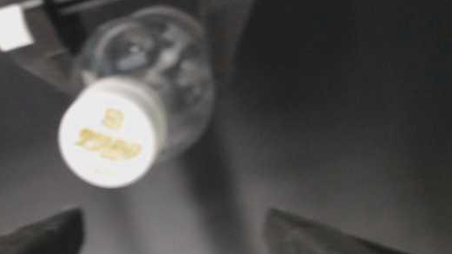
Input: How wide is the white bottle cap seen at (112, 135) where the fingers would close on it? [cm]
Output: I'd estimate 3.2cm.
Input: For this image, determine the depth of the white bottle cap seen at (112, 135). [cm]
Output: I'd say 18.6cm.
